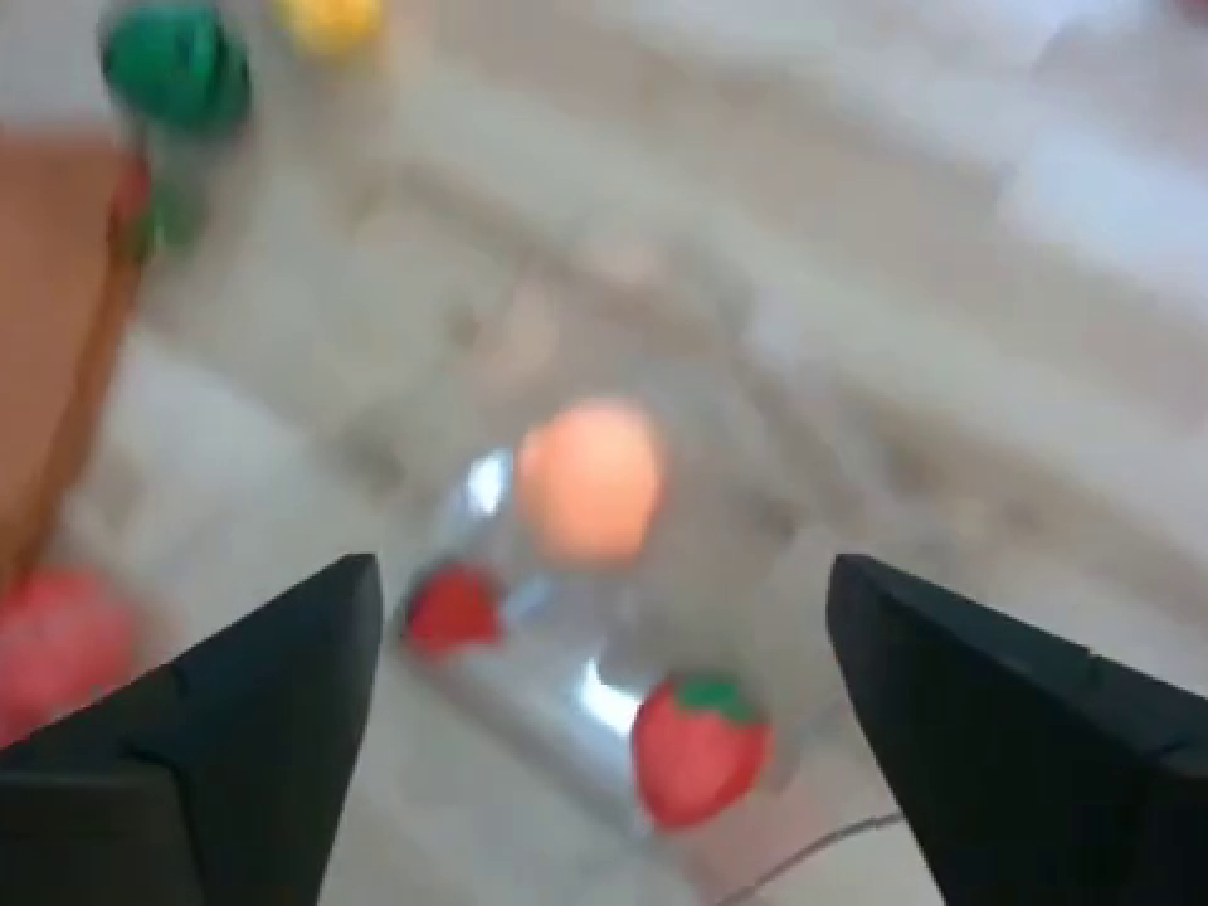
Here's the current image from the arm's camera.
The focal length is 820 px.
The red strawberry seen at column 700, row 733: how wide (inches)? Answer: 1.7in
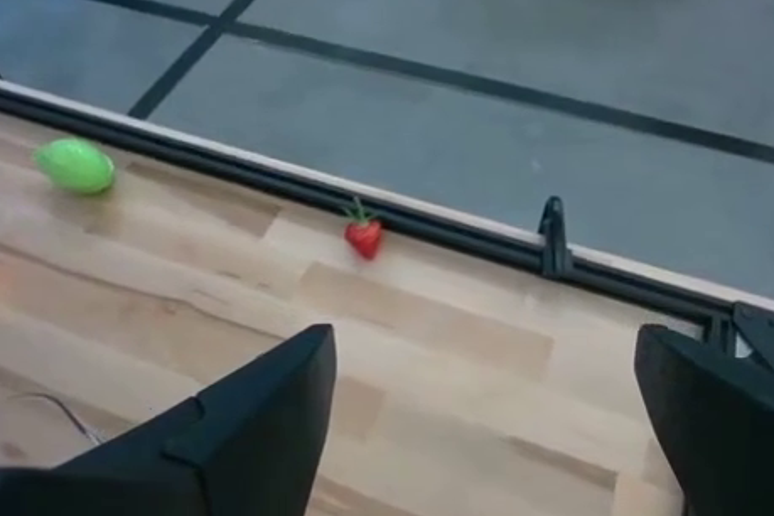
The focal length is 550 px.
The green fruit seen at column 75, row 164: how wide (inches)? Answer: 2.3in
